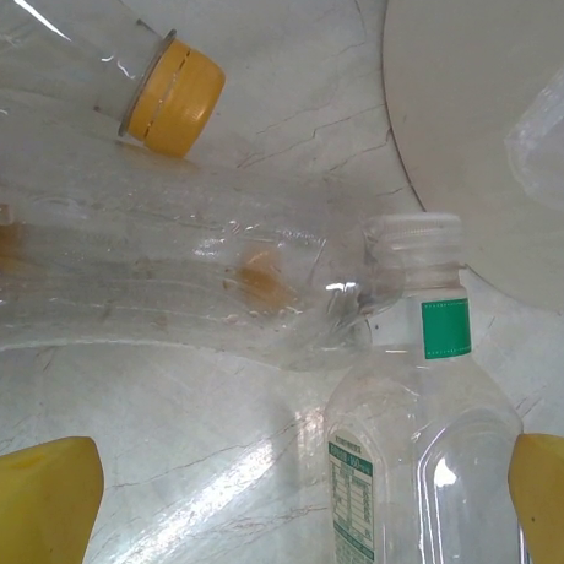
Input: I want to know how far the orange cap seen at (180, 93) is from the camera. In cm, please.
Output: 12.5
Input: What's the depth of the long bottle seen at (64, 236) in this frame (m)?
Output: 0.109
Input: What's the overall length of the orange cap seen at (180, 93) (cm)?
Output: 2.8
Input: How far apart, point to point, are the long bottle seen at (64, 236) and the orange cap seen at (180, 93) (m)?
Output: 0.047
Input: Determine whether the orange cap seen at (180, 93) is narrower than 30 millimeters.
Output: yes
